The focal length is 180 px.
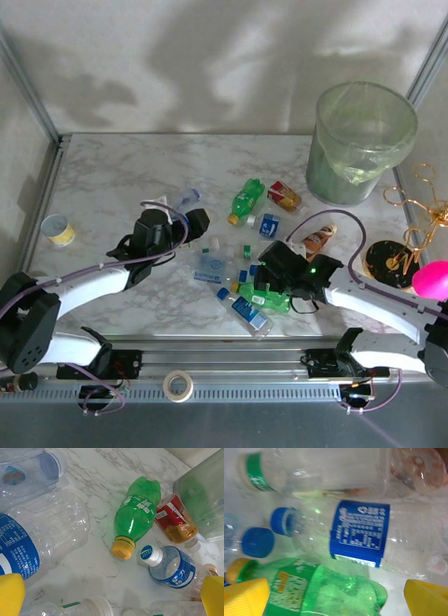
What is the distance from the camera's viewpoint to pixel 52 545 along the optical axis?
0.16 meters

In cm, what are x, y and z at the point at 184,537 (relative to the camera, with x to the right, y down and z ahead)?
(14.7, 1.0, 35.8)

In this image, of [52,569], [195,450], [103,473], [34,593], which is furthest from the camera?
[195,450]

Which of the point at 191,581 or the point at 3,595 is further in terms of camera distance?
the point at 191,581

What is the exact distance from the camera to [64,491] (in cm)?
25.6

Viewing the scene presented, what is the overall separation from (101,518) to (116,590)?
0.368ft

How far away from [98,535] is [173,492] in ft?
1.03

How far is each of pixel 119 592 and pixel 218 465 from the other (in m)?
0.37

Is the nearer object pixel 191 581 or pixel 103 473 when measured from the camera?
pixel 191 581

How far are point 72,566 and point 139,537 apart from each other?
105mm

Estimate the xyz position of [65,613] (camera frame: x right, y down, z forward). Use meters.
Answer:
(-0.041, 0.072, 0.156)

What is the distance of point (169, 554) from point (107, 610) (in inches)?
5.71

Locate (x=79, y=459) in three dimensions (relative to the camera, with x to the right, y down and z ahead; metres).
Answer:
(-0.055, -0.124, 0.299)

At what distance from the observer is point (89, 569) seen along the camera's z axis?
23.9cm

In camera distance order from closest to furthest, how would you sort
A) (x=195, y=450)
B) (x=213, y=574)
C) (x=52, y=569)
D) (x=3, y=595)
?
(x=3, y=595)
(x=52, y=569)
(x=213, y=574)
(x=195, y=450)

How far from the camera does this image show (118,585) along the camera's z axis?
10.30 inches

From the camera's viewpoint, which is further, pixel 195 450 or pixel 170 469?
pixel 195 450

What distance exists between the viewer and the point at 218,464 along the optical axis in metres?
0.41

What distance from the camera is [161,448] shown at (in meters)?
0.54

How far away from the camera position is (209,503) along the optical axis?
41.0 cm

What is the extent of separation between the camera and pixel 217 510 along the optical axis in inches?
15.91

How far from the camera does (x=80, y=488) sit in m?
0.28

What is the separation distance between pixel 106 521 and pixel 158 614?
155 millimetres
